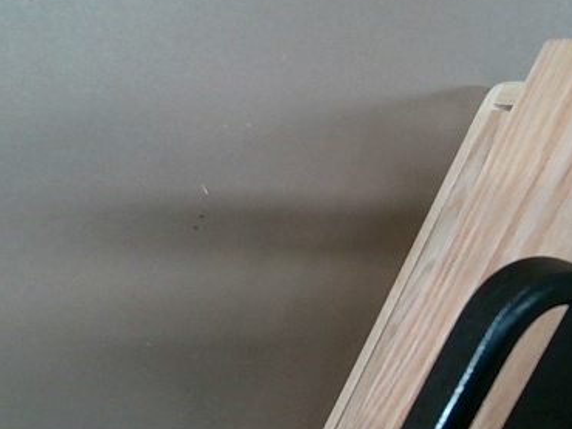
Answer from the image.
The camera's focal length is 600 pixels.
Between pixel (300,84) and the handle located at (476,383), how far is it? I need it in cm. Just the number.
26.3

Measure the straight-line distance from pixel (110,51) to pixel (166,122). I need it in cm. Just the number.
4.7

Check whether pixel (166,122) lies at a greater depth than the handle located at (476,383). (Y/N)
Y

